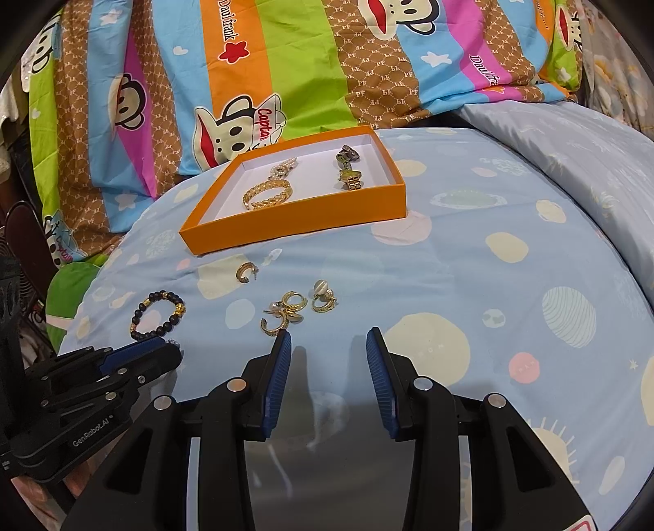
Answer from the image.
Seen from the camera, of the point at x=493, y=325 and the earrings located at x=286, y=313 the further one is the earrings located at x=286, y=313.
The range from the camera to the bedsheet located at x=470, y=262 is 15.1 cm.
From the viewpoint of this photo, the point at x=311, y=391 is 12.0 cm away.
The image puts the point at x=142, y=252 at a depth of 27.6 cm.
The camera is separated from the point at x=182, y=186 by 42.1 cm.
The Euclidean distance from the bedsheet located at x=470, y=262 to the earrings located at x=286, y=313 measures 12.6 cm.
Between the point at x=167, y=341 and the point at x=140, y=181, the one lying at greater depth is the point at x=140, y=181.
